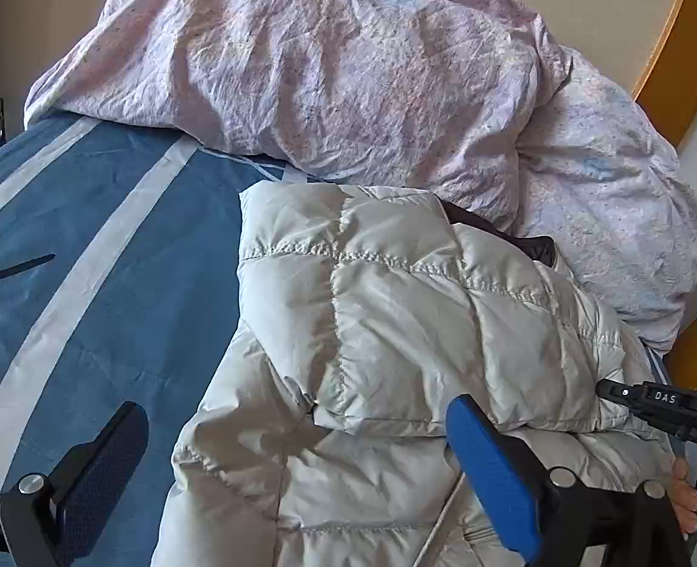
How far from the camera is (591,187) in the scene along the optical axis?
46.9 cm

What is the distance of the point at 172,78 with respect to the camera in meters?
0.315

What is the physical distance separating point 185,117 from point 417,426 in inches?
14.16

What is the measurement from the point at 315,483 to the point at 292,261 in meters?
0.130

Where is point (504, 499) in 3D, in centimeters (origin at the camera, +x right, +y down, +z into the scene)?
(3.8, 4.9, 7.2)

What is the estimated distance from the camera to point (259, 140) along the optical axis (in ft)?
1.208

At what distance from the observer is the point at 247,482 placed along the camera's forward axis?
15.0cm

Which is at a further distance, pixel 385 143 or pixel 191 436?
pixel 385 143

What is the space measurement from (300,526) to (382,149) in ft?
1.170

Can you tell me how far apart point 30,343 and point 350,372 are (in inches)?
7.49

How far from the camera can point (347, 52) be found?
0.347 meters

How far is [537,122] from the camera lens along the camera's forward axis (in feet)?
1.482

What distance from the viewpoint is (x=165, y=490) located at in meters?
0.149

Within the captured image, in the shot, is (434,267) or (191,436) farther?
(434,267)

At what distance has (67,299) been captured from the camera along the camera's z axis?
0.629ft

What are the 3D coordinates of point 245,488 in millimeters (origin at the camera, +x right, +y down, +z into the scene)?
(-44, 93, 146)

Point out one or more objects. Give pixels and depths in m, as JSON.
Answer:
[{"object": "puffer jacket", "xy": [361, 387], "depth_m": 0.186}, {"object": "crumpled lilac duvet", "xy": [332, 53], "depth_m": 0.343}]

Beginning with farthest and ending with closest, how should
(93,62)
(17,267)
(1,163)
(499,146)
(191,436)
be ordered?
(499,146) > (93,62) > (1,163) > (17,267) > (191,436)
